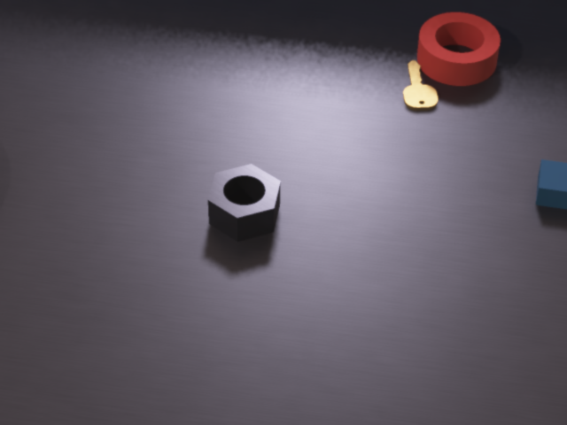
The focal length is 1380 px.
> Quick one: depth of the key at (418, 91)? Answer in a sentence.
The distance from the camera to the key at (418, 91) is 885 millimeters.
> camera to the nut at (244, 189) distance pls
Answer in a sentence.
From the viewpoint of this photo, the nut at (244, 189) is 814 millimeters away.
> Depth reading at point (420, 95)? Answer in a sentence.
The camera is separated from point (420, 95) by 883 millimeters.
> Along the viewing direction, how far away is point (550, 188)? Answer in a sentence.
From where the picture was taken, point (550, 188) is about 810 millimeters away.
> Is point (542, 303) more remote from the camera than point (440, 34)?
No
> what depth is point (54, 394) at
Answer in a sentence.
The range from the camera to point (54, 394) is 720 millimeters.
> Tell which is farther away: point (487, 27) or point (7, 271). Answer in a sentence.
In terms of distance to the camera, between point (487, 27) and point (7, 271) the larger belongs to point (487, 27).
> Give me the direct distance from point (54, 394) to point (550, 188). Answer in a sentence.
Point (54, 394) and point (550, 188) sit about 309 millimeters from each other.
